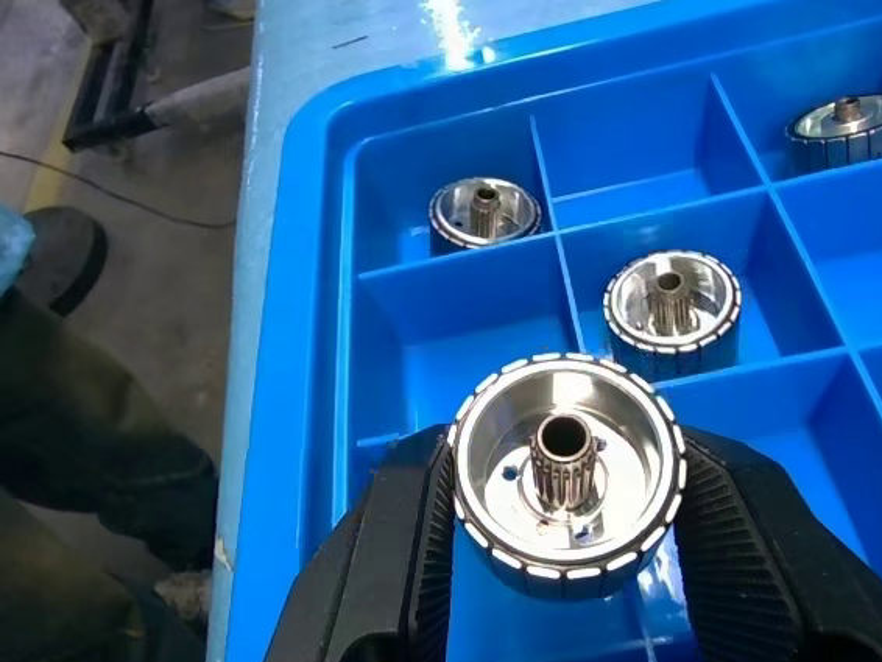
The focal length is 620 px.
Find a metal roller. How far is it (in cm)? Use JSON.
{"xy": [569, 450], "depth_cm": 9.4}
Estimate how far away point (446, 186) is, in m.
0.183
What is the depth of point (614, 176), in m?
0.199
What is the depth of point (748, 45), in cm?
16.9
